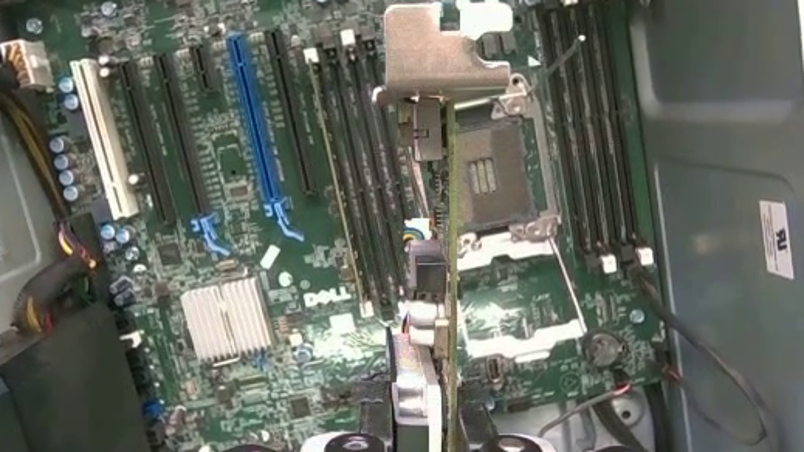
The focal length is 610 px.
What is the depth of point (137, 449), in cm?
32.4
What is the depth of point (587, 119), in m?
0.33
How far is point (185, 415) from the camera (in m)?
0.36
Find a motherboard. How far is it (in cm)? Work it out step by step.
Pixel: (253, 189)
Endpoints: (87, 210), (634, 100)
Size in the image = √((634 - 87)² + (210 - 100)²) = 558 px
True size ≈ 30.8 cm
Depth = focal length · true size / size in the image = 610 · 30.8 / 558 = 33.7 cm
